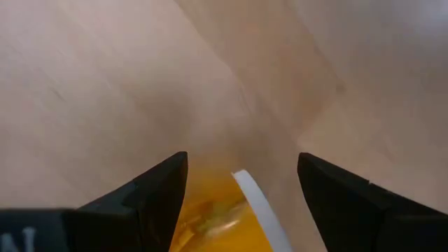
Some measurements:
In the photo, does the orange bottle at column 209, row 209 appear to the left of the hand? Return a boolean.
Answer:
True
